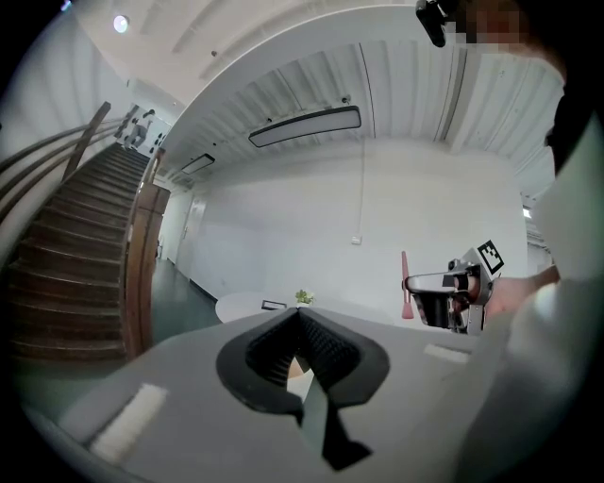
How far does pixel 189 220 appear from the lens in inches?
123.56

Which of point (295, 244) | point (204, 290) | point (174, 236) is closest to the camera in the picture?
point (295, 244)

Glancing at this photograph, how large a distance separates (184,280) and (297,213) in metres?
2.935

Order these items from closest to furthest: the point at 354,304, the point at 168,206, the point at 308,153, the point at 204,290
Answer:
the point at 354,304, the point at 308,153, the point at 204,290, the point at 168,206

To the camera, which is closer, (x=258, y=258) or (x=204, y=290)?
(x=258, y=258)

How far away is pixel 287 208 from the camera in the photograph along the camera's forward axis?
5.767 feet

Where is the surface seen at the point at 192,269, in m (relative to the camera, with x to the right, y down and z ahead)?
(-2.287, 0.648, 2.617)

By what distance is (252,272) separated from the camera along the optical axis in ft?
5.966

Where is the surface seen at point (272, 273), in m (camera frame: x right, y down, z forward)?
(-0.329, 0.409, 1.677)

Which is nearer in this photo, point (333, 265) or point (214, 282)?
point (333, 265)

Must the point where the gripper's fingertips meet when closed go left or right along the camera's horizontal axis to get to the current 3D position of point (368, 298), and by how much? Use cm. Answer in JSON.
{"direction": "right", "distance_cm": 61.9}

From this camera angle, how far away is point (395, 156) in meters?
1.268

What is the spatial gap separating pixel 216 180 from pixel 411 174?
3.508m

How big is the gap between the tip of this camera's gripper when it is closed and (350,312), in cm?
106.1

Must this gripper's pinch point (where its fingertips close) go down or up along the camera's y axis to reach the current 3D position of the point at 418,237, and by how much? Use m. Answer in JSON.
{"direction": "up", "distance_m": 0.072}

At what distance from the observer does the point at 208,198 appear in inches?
111.40

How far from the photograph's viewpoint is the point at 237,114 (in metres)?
1.382

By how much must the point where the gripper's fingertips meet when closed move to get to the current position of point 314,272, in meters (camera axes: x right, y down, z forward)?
(0.149, 0.288, 1.337)

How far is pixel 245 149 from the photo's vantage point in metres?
2.112

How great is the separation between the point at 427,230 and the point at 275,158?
222.4cm

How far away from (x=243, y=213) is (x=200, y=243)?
138.0 centimetres

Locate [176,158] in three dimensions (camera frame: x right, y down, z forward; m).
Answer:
(-2.795, -1.846, 2.357)

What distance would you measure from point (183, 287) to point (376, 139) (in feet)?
13.043

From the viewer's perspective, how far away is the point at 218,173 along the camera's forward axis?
286.8 cm

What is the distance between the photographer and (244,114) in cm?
138.4

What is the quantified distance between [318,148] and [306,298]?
73.12 inches

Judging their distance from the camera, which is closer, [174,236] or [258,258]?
[258,258]
